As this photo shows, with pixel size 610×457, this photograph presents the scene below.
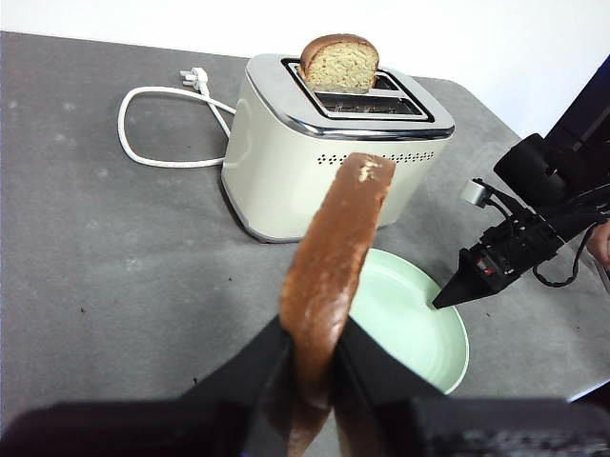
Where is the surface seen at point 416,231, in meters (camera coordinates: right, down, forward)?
(0.158, 0.005, 0.658)

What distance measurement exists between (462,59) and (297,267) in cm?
124.1

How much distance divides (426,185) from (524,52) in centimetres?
78.9

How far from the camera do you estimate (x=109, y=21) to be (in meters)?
0.724

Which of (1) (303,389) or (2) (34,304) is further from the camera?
(2) (34,304)

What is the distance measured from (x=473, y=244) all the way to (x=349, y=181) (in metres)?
0.617

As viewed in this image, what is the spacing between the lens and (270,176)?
464 millimetres

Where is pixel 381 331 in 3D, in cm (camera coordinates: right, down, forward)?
(7.9, 11.7, 49.2)

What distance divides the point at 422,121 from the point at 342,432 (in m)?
0.447

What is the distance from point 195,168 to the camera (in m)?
0.594

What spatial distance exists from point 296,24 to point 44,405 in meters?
0.794

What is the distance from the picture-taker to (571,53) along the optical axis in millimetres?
1378

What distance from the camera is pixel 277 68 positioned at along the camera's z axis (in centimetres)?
47.3

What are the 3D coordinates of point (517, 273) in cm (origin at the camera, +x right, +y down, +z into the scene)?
(21.6, 4.7, 45.7)

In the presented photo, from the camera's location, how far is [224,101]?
0.737 m

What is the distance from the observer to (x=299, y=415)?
11.1cm

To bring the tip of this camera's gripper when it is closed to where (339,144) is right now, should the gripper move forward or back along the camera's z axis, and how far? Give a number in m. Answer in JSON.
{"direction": "forward", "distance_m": 0.302}

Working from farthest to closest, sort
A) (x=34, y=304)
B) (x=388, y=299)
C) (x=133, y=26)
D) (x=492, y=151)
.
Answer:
(x=492, y=151), (x=133, y=26), (x=388, y=299), (x=34, y=304)

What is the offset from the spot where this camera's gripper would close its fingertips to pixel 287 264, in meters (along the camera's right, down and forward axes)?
(-0.030, 0.016, 0.394)

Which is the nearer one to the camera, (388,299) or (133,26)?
(388,299)

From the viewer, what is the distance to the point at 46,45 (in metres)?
0.676

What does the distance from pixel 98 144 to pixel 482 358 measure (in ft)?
1.823

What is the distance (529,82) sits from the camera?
139.9cm

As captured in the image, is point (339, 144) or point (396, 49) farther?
point (396, 49)

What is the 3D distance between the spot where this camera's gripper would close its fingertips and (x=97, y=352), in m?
0.324

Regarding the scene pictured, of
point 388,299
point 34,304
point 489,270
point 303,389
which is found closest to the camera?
point 303,389

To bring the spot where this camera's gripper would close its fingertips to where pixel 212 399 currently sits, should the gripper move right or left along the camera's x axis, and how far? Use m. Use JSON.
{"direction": "left", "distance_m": 0.018}
